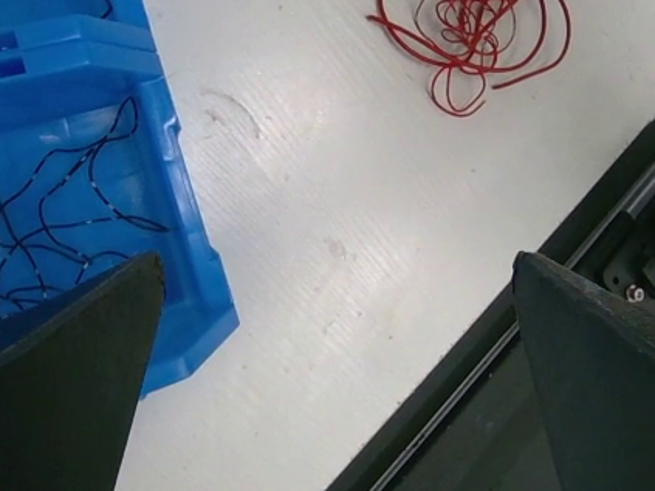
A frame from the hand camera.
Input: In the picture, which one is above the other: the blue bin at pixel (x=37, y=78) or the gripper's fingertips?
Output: The blue bin at pixel (x=37, y=78)
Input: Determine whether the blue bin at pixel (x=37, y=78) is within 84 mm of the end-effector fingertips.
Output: No
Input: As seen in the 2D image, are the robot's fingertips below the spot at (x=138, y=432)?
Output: No
